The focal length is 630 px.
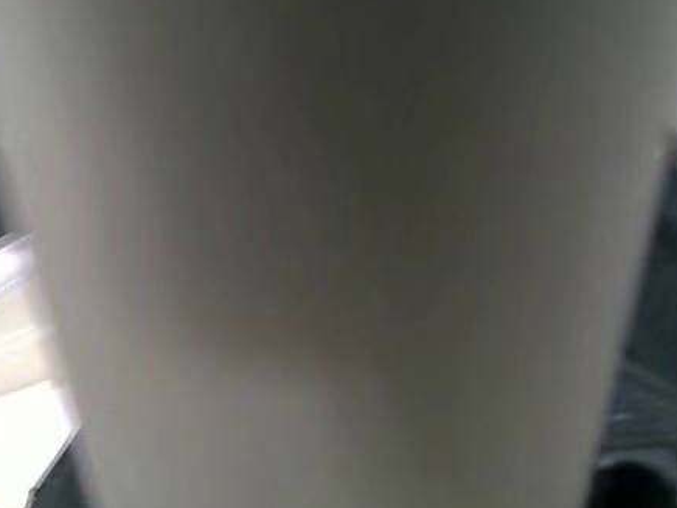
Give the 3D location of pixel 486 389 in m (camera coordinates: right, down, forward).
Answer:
(0.013, 0.012, 0.058)

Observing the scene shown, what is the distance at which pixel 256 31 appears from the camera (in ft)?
0.139

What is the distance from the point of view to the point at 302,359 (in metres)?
0.054

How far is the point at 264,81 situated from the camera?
0.044 metres

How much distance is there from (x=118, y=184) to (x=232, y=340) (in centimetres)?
1.6

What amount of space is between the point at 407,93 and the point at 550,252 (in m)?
0.019

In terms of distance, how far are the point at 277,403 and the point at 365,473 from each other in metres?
0.012

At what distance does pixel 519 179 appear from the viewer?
50 millimetres

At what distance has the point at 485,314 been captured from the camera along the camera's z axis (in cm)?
5.4

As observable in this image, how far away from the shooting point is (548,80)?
48 millimetres

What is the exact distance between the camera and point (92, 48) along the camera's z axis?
0.146ft

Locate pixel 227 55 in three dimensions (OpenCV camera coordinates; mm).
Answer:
(-8, -14, 43)

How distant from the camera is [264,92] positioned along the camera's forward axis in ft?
0.145

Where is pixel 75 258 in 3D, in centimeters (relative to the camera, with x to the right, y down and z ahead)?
(-2.4, 0.0, 5.4)

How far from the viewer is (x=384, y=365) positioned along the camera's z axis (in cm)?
5.5

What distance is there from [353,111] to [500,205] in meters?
0.014
